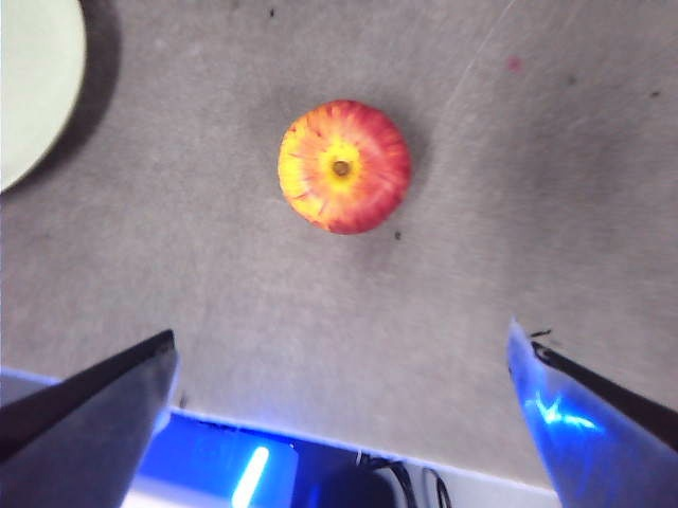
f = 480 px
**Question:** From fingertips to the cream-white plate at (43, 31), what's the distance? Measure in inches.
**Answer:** 12.3 in.

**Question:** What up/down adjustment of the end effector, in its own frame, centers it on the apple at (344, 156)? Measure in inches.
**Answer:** 1.2 in up.

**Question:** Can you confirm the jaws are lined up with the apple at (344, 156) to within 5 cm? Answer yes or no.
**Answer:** Yes.

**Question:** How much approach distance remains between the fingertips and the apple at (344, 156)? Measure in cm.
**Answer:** 12.8 cm.

